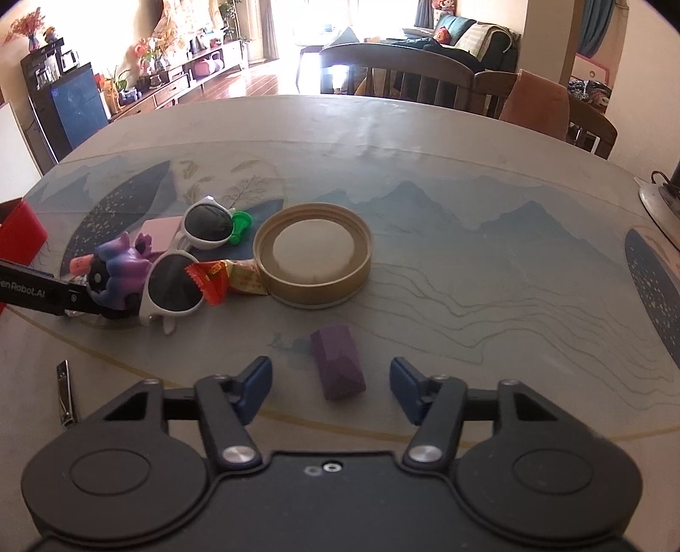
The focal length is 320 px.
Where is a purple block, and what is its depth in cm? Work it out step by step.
Position in the image: (334, 347)
Opposite edges: (328, 327), (346, 396)
Size in pixels = sqrt((346 - 328)^2 + (396 - 327)^2) = 71 px
Actual size: about 3.8 cm
Depth = focal length * actual size / size in pixels = 320 * 3.8 / 71 = 17.1 cm
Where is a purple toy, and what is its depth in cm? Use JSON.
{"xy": [119, 269], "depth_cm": 16.7}
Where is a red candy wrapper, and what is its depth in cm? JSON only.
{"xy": [213, 277], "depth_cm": 18.7}
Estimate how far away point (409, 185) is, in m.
0.28
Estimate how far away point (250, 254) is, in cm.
22.8
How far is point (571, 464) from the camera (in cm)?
4.4
